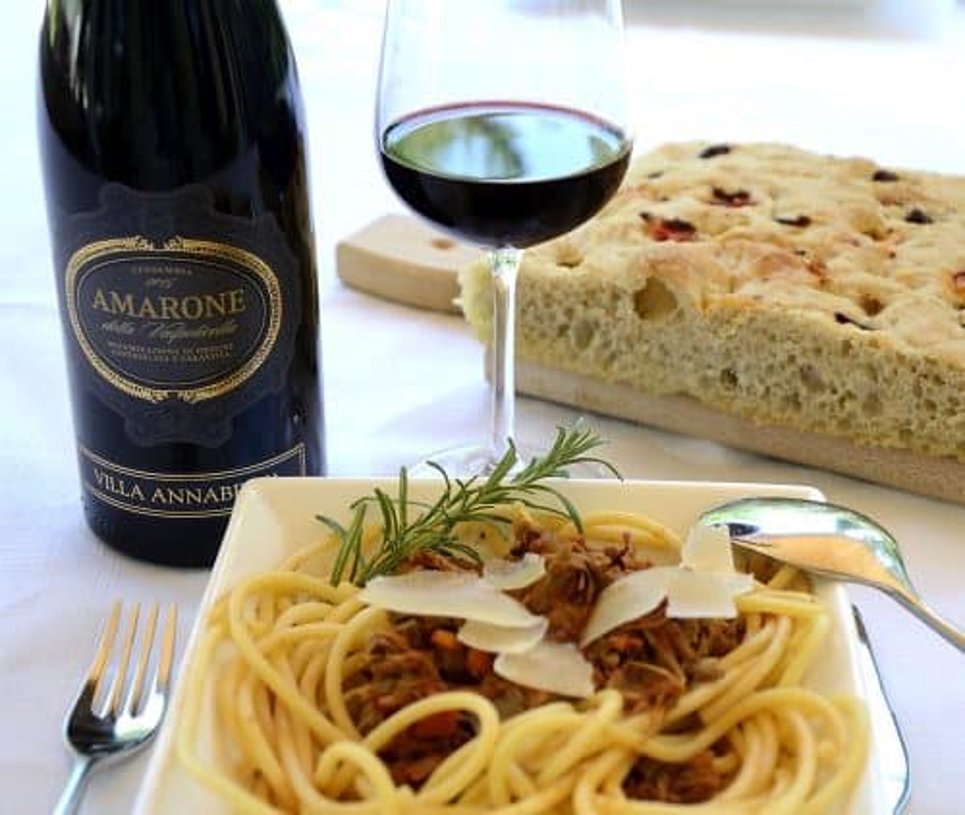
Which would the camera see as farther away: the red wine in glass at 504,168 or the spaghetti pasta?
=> red wine in glass
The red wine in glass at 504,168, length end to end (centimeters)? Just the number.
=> 8.7
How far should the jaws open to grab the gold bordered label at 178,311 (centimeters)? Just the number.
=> 9.2
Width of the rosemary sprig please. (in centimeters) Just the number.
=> 3.4
